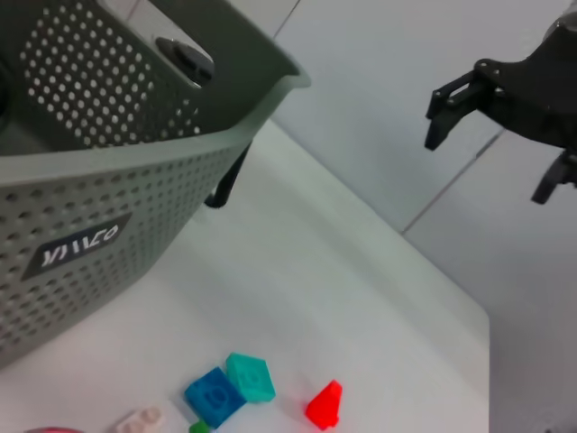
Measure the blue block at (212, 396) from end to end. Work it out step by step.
Real span ≈ 3.0 cm
Edge pixels: (199, 379), (228, 416)
Span in the image = sqrt((228 - 199)^2 + (416 - 379)^2) = 47 px
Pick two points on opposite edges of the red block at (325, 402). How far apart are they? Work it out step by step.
Real span ≈ 1.9 cm
Edge pixels: (318, 395), (337, 414)
Span in the image = sqrt((337 - 318)^2 + (414 - 395)^2) = 27 px
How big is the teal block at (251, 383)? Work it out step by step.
Real span ≈ 3.6 cm
Edge pixels: (242, 354), (257, 402)
Span in the image = sqrt((257 - 242)^2 + (402 - 354)^2) = 50 px
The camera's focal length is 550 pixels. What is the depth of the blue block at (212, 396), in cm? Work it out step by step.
Distance from the camera = focal length * real span / span in the image = 550 * 3.0 / 47 = 35.1 cm
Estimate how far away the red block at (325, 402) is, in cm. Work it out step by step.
Distance from the camera = focal length * real span / span in the image = 550 * 1.9 / 27 = 38.7 cm
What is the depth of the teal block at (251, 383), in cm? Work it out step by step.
Distance from the camera = focal length * real span / span in the image = 550 * 3.6 / 50 = 39.6 cm
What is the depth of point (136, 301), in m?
0.392
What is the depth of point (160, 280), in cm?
42.7
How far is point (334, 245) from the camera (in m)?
0.707
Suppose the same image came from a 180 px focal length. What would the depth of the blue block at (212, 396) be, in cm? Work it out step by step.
Distance from the camera = focal length * real span / span in the image = 180 * 3.0 / 47 = 11.5 cm
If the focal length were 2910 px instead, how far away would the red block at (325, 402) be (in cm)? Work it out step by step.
Distance from the camera = focal length * real span / span in the image = 2910 * 1.9 / 27 = 204.8 cm
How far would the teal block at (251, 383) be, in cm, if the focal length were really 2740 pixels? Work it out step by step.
Distance from the camera = focal length * real span / span in the image = 2740 * 3.6 / 50 = 197.3 cm
